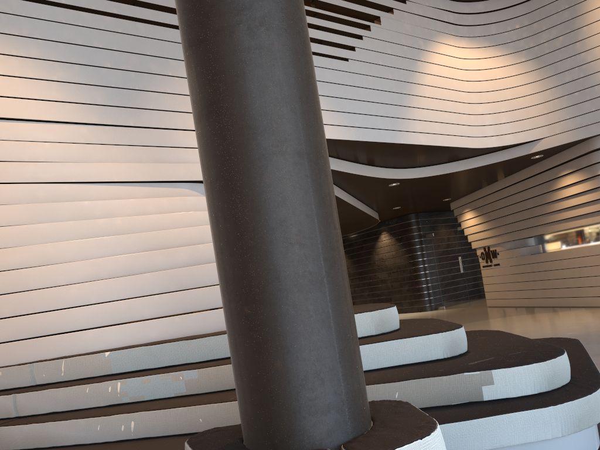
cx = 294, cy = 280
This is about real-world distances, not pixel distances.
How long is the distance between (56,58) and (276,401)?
14.4 ft

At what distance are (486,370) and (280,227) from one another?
73.1 inches

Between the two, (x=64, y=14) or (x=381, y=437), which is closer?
(x=381, y=437)

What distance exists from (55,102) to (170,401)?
2882 millimetres

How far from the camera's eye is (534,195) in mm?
9796

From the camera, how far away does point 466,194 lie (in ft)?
39.3

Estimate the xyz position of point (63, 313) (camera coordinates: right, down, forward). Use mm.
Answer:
(-1735, 248, 3889)

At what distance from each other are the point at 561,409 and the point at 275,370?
1858 mm

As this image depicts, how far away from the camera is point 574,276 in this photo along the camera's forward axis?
9.45 metres

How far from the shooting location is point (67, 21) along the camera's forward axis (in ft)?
15.1

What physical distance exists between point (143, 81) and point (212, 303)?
2.45m

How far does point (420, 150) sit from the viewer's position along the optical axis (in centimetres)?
767

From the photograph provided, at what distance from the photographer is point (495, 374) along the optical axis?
2.72 metres

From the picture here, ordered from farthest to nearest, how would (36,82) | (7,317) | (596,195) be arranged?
(596,195) → (36,82) → (7,317)

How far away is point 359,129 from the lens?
6613mm

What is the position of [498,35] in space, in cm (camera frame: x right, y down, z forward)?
(327, -393, 828)

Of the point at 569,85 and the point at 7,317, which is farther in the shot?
the point at 569,85

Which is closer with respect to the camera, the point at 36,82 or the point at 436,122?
the point at 36,82

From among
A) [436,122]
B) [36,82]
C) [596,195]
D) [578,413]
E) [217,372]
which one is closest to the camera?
[578,413]

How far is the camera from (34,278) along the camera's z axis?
3967 millimetres

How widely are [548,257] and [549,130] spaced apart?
2.90 meters

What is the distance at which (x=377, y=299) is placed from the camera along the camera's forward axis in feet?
50.4

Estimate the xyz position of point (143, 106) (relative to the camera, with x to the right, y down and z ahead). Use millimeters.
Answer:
(-1431, -1664, 4924)
